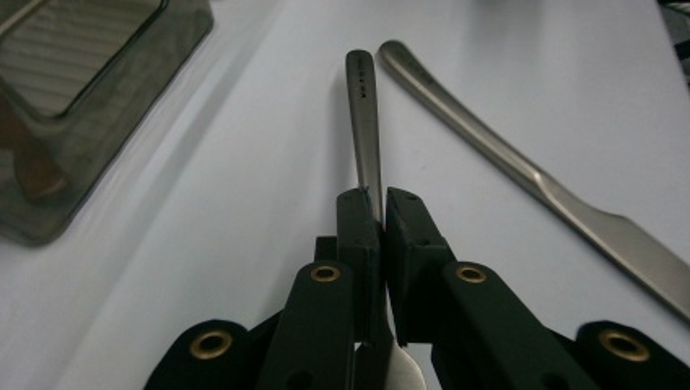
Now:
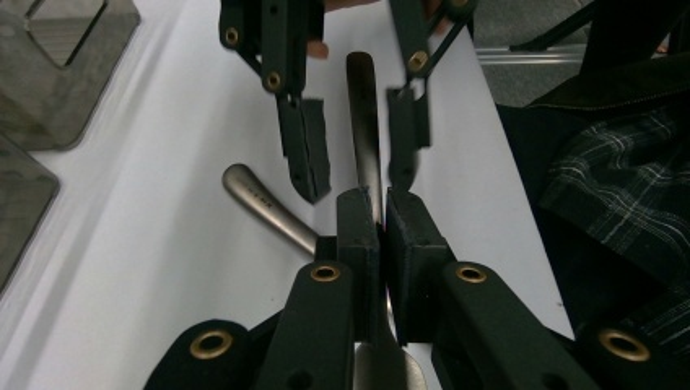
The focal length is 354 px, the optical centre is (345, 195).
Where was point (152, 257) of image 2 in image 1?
[300, 103]
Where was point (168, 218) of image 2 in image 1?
[317, 74]
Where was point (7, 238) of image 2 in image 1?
[171, 48]
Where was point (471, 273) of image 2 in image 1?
on the gripper
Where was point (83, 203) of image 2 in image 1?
[234, 44]
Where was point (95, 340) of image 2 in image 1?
[240, 158]
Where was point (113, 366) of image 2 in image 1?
[257, 184]
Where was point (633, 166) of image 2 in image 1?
out of view
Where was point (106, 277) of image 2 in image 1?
[254, 109]
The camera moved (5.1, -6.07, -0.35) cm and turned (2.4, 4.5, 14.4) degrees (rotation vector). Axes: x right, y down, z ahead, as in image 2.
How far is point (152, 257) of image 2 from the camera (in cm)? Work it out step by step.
Same point in image 1: (300, 103)
Lens distortion: small
With the camera's turn undone = (300, 103) rotated by (-2.4, -4.5, -14.4) degrees = (252, 135)
Parallax in y = 135 - 257 = -122 px
Pixels from centre = 135 - 195 = -60 px
Depth = (focal length × move down - pixels from centre × move ahead) / parallax = (354 × (-6.07) - (-60) × (-0.35)) / (-122) = (-2148.78 - 21) / (-122) = -2169.78 / (-122) = 17.8 cm
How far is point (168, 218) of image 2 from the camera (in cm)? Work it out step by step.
Same point in image 1: (317, 74)
Lens distortion: small
With the camera's turn undone = (317, 74) rotated by (-2.4, -4.5, -14.4) degrees = (262, 103)
Parallax in y = 103 - 218 = -115 px
Pixels from centre = 103 - 195 = -92 px
Depth = (focal length × move down - pixels from centre × move ahead) / parallax = (354 × (-6.07) - (-92) × (-0.35)) / (-115) = (-2148.78 - 32.2) / (-115) = -2180.98 / (-115) = 19.0 cm
